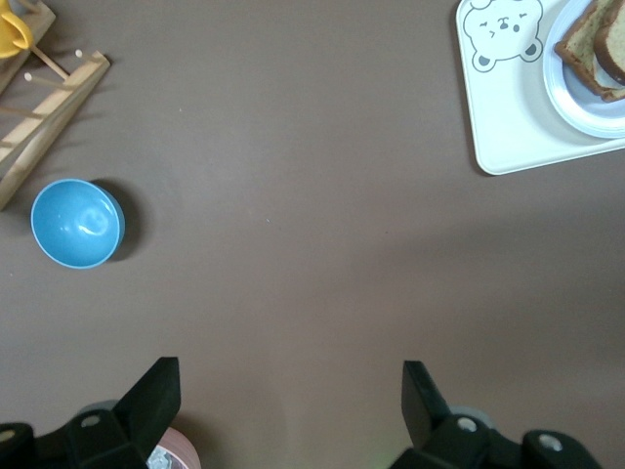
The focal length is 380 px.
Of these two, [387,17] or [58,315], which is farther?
[58,315]

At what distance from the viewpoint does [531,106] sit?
571 mm

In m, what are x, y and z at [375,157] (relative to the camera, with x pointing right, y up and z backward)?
(0.093, 0.126, -0.589)

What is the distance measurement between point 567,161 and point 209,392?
70.0 cm

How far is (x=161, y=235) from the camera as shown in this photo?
61.7 cm

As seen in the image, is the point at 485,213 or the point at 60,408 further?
the point at 60,408

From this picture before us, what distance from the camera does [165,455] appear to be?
1.997ft

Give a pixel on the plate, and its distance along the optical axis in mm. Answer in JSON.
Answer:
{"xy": [586, 106], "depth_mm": 570}

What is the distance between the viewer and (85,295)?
0.636 metres

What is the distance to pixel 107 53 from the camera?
574mm

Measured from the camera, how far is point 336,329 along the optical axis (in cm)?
63.6

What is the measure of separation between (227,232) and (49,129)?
309 millimetres

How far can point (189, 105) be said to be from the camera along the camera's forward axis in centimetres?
58.3

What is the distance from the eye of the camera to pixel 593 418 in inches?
25.41

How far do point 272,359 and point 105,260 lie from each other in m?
0.324

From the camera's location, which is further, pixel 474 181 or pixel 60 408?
pixel 60 408

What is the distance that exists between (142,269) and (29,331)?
0.769ft

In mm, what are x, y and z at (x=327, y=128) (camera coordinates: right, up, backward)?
(19, 170, -584)
